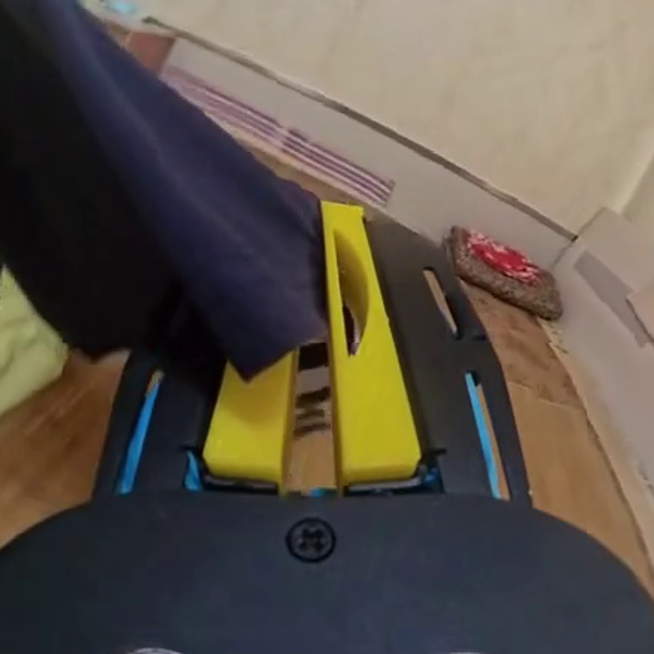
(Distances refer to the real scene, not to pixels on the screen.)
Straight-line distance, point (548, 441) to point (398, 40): 5.5 ft.
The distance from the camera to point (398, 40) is 5.1 ft.
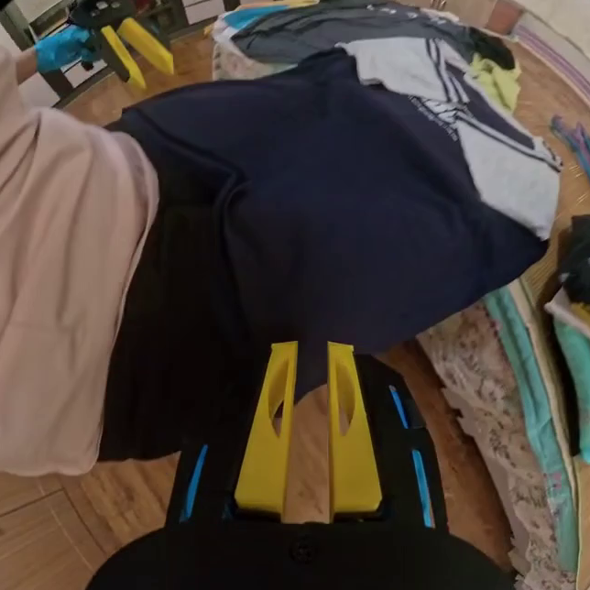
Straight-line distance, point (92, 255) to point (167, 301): 0.2 ft.
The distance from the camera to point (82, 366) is 0.4 ft.
